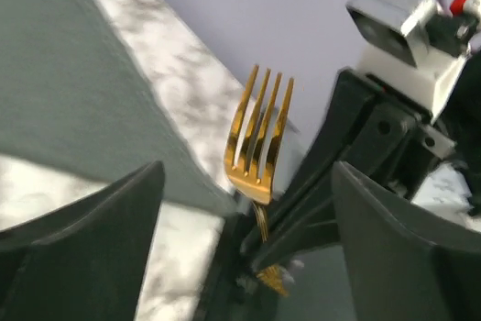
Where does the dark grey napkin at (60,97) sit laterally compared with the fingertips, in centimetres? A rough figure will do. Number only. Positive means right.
-23

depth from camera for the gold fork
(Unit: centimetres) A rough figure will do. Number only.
17

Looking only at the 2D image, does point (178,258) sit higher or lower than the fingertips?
lower

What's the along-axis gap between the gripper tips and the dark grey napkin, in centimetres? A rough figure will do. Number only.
21

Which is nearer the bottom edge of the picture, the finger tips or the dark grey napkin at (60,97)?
the finger tips

